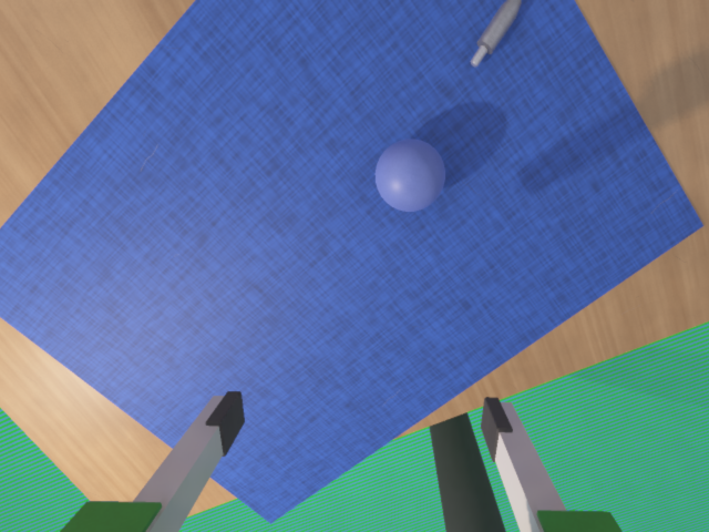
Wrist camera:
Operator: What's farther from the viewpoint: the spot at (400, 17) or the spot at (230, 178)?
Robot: The spot at (230, 178).
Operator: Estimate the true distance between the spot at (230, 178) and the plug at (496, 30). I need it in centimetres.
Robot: 18.8 cm.
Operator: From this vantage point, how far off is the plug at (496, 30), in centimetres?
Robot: 18.2 cm.
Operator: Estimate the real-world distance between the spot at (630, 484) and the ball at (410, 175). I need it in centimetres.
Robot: 177.4 cm.
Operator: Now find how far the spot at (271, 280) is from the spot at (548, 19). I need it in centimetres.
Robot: 24.6 cm.
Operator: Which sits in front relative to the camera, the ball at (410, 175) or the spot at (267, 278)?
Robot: The ball at (410, 175).
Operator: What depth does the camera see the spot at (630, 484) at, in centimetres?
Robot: 122.2 cm.
